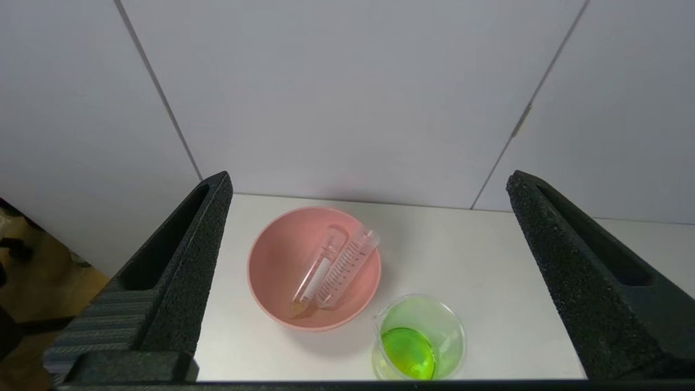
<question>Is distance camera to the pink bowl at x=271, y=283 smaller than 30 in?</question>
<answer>Yes.</answer>
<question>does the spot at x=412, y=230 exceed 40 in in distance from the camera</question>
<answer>No.</answer>
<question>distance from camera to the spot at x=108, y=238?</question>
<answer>~27.1 in.</answer>
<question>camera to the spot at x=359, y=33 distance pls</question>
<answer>~12.2 in.</answer>
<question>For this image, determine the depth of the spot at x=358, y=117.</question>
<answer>~15.5 in.</answer>
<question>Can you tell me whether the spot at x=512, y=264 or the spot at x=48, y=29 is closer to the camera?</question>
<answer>The spot at x=48, y=29.</answer>
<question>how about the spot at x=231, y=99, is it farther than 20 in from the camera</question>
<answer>No.</answer>
